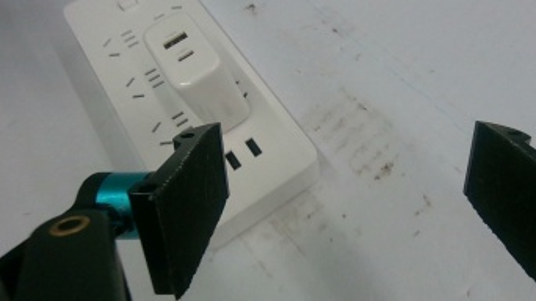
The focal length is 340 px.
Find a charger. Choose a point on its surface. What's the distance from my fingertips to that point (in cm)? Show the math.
Where the fingertips would meet: pixel (346, 182), depth ≈ 11.2 cm
Charger: pixel (196, 72), depth ≈ 16.0 cm
Forward = object depth − fingertip depth = 16.0 − 11.2 = 4.8 cm
Right of the fingertips ≈ -6.7 cm
Down from the fingertips ≈ -4.9 cm
Total distance = √(forward² + right² + down²) = √(4.8² + (-6.7)² + (-4.9)²) = 9.6 cm
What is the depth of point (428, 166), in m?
0.22
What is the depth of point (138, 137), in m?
0.20
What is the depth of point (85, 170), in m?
0.23
